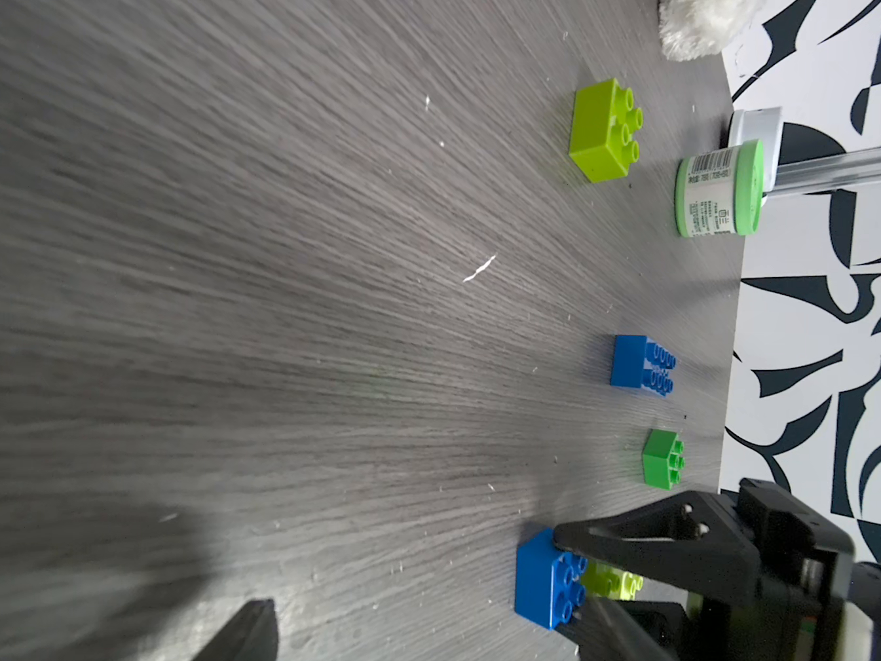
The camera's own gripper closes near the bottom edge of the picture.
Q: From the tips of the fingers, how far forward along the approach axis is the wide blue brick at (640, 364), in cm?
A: 18.4 centimetres
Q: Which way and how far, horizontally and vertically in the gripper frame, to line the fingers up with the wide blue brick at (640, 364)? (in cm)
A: 13.8 centimetres to the right, then 2.9 centimetres down
